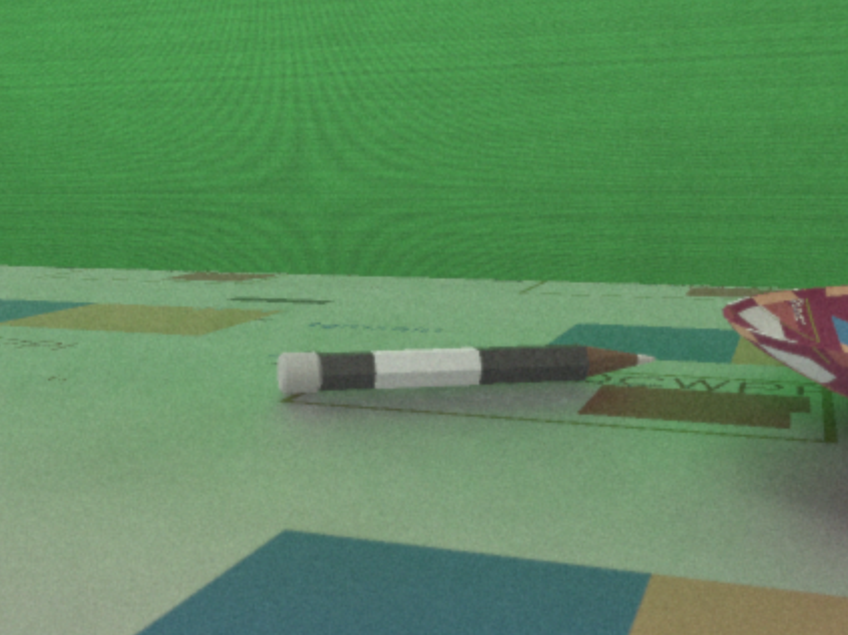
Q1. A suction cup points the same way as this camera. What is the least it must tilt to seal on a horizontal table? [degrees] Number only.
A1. 83

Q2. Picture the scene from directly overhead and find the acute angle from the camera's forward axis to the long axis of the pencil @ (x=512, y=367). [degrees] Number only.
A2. 75

